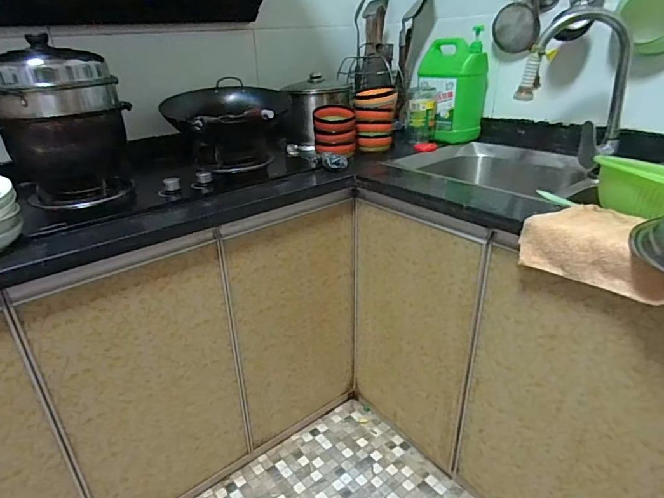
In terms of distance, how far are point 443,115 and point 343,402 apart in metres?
0.971

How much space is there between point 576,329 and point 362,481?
72.7 cm

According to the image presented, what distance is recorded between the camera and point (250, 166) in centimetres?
115.7

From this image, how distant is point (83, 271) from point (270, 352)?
54.3cm

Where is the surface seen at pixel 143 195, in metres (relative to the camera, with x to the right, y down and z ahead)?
(-0.477, -0.136, 1.034)

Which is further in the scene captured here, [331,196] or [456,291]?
[331,196]

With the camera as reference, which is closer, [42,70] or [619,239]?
[619,239]

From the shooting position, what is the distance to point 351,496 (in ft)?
3.756

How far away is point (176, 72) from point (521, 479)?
4.975 feet

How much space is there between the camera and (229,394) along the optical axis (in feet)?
3.517

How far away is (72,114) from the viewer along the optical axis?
837mm

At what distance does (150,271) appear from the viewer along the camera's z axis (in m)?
0.840

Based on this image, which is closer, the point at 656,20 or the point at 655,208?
the point at 655,208

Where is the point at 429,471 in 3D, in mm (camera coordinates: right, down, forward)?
(274, 630, 1226)

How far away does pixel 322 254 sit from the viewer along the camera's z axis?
1141 millimetres

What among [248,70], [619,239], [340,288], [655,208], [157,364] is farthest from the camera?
[248,70]

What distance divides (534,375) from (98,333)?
87.8 cm

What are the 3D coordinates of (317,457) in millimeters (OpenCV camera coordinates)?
(-46, 618, 1250)

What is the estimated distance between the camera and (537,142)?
4.183 ft

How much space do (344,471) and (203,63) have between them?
53.50 inches

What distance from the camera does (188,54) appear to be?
1365mm

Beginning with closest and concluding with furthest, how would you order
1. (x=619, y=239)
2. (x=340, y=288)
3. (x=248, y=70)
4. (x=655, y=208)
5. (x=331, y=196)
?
(x=619, y=239)
(x=655, y=208)
(x=331, y=196)
(x=340, y=288)
(x=248, y=70)

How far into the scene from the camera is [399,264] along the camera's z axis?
3.541ft
